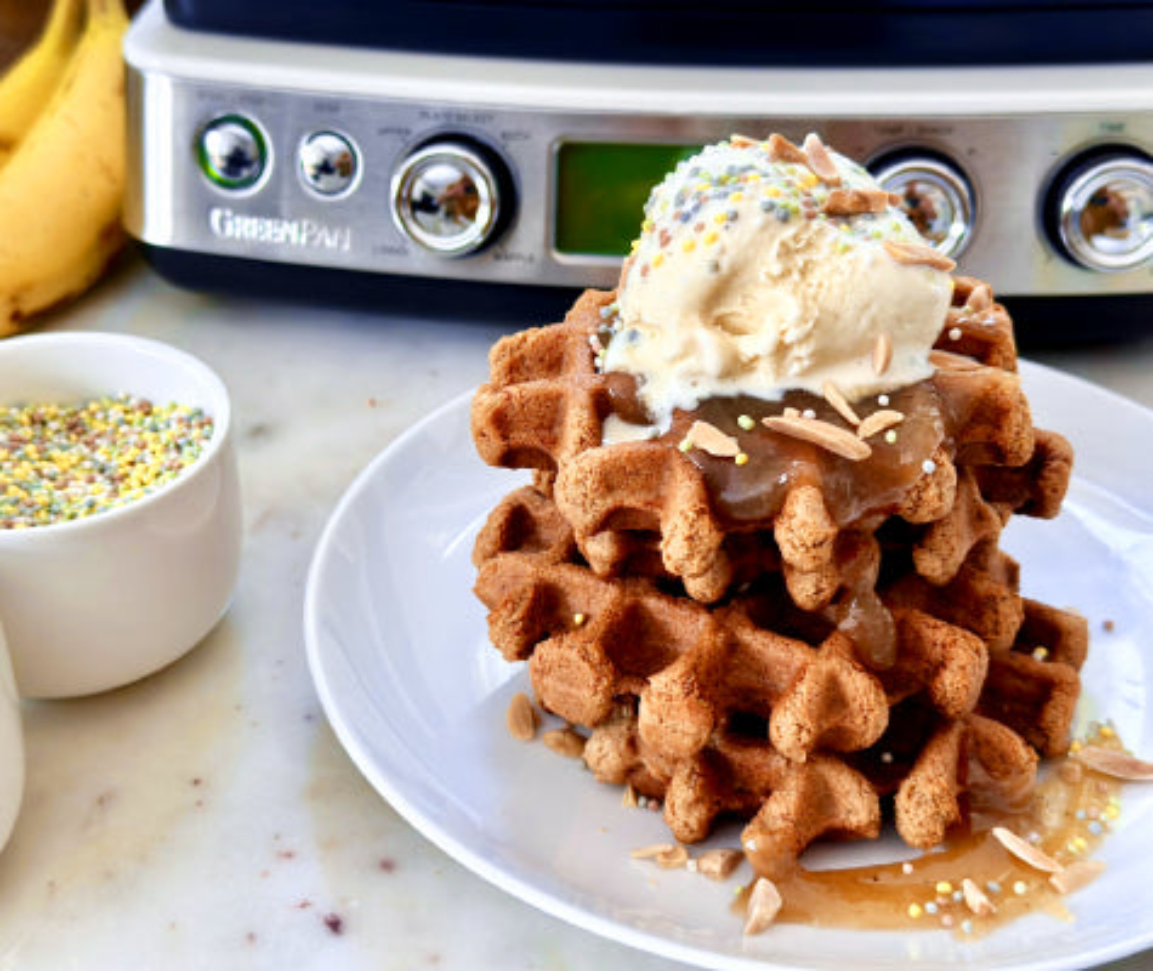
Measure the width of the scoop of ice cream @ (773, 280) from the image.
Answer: 5.8 cm.
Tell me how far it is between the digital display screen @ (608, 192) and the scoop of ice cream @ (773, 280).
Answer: 14.4 cm.
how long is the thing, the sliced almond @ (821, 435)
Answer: 1.9 cm.
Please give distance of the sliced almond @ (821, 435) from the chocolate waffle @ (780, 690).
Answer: 4.9 cm.
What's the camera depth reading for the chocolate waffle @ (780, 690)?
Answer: 37.4 cm.
